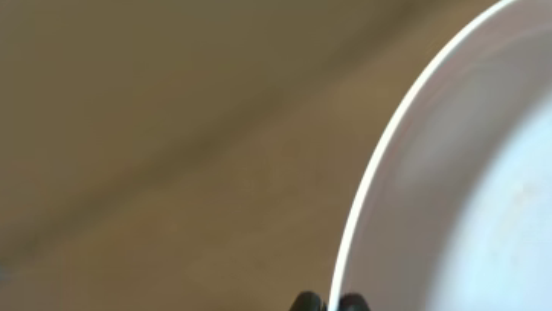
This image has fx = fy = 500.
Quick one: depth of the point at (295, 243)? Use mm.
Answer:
476 mm
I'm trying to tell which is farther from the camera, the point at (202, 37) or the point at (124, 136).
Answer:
the point at (124, 136)
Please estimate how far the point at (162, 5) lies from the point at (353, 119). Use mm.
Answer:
209 mm
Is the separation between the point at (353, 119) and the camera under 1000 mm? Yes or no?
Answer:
yes
